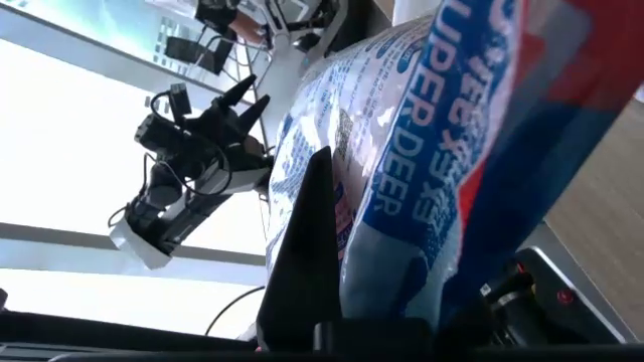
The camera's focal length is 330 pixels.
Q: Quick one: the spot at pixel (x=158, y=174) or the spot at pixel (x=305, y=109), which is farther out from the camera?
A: spot at pixel (x=158, y=174)
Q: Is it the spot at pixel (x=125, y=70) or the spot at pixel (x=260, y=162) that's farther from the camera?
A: spot at pixel (x=125, y=70)
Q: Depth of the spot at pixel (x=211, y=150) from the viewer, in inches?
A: 21.5
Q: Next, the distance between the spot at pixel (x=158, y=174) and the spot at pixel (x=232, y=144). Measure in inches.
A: 5.4
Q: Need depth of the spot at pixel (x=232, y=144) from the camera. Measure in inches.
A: 22.0
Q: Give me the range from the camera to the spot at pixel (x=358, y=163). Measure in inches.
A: 3.6
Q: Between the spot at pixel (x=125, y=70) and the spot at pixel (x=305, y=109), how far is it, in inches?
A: 139.5
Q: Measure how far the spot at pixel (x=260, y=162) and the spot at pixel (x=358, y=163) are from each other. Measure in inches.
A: 20.0
